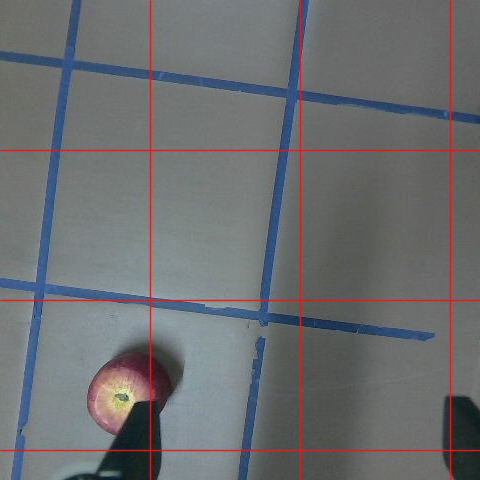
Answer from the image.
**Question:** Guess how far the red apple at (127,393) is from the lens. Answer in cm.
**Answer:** Maybe 43.3cm.

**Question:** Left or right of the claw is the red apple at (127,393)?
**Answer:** Left, I think.

